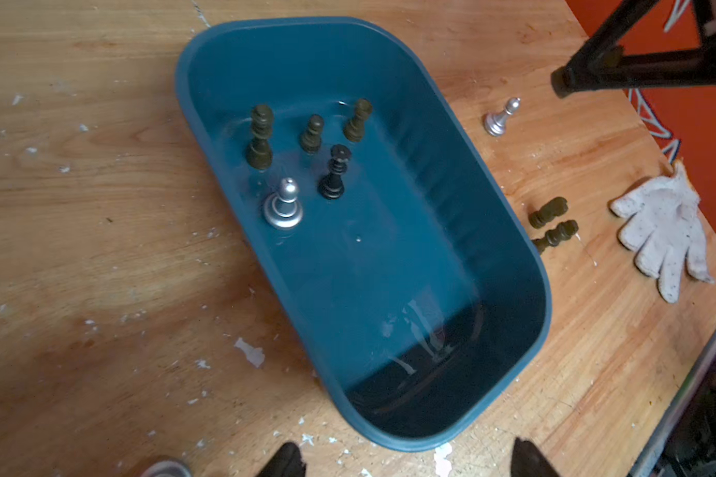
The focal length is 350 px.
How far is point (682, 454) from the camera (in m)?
0.33
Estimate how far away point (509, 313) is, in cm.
25.6
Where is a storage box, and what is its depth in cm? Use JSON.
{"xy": [384, 293], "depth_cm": 25.3}
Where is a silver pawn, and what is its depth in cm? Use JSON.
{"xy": [502, 117], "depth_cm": 36.1}
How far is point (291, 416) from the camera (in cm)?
20.3
